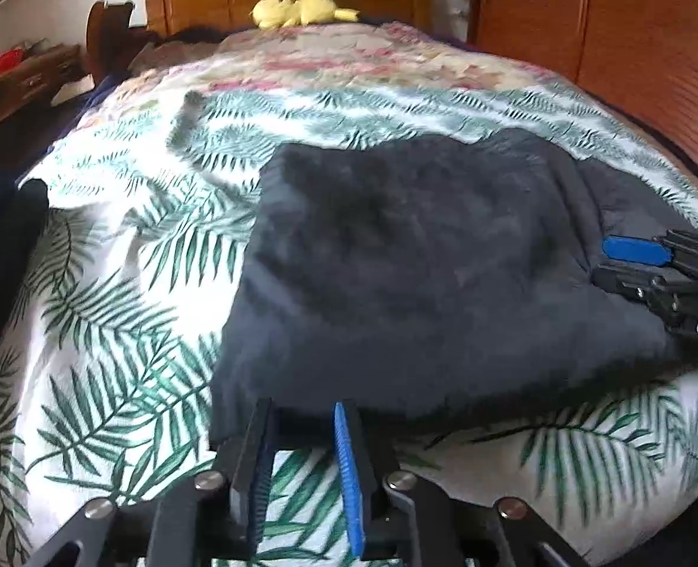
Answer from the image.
Report the depth value at the palm-leaf cover located at x=105, y=303. In cm, please. In this image, the depth of the palm-leaf cover located at x=105, y=303 is roughly 20.6 cm.
Which one's further back, the point located at x=300, y=9 or the large dark grey garment located at x=431, y=273? Between the point located at x=300, y=9 and the large dark grey garment located at x=431, y=273, the object deeper in the scene is the point located at x=300, y=9.
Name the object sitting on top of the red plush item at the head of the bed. There's no red plush item there; the soft-looking item is yellow.
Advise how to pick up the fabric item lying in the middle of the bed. Pinch a single edge or corner of the cloth and lift slowly, without catching the bedding underneath.
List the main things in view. Dark cloth, leaf-print bedding, floral bedding, yellow soft-looking item, wooden furniture, gripper jaws
Based on this photo, what's the distance between the point located at x=300, y=9 and the palm-leaf cover located at x=105, y=303? In cm, please. Taking depth into account, the point located at x=300, y=9 and the palm-leaf cover located at x=105, y=303 are 169.2 cm apart.
need distance pixel x=450, y=449 to the large dark grey garment located at x=431, y=273
In cm, please. The straight-line distance between pixel x=450, y=449 and the large dark grey garment located at x=431, y=273 is 8.6 cm.
